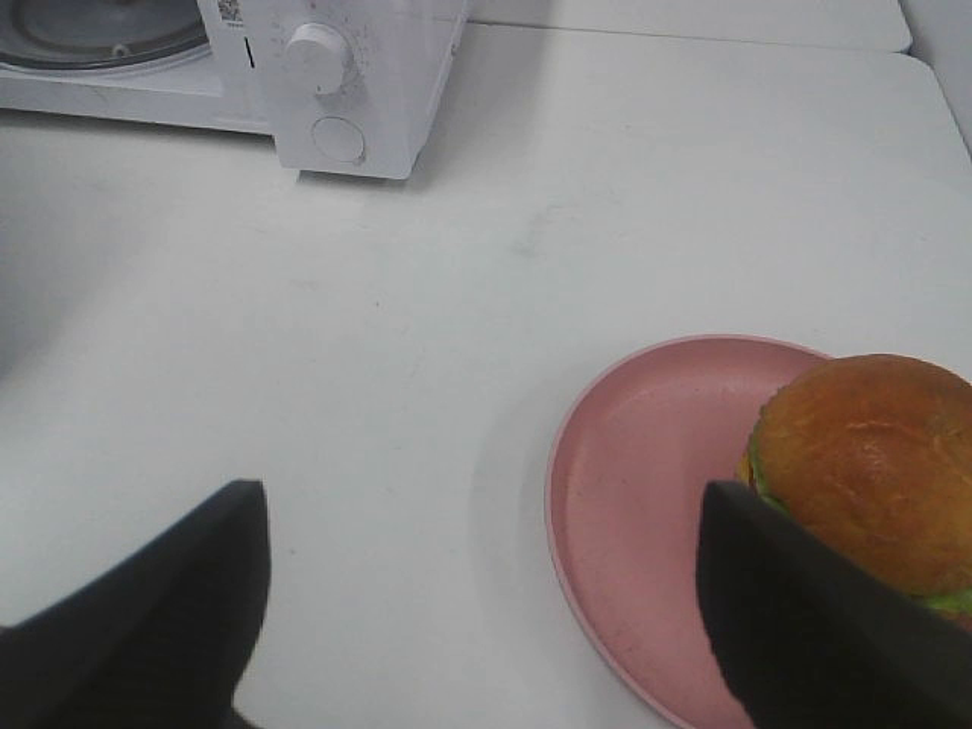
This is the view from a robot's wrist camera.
Operator: In terms of width, is the round button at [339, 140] larger than 2 inches? (yes/no)
Robot: No.
Operator: In the wrist camera's frame, what's the left/right, up/down and forward/back translation from the microwave at [339, 79] to the round control at [319, 56]?
Robot: 0.4 inches to the left, 0.4 inches up, 0.5 inches back.
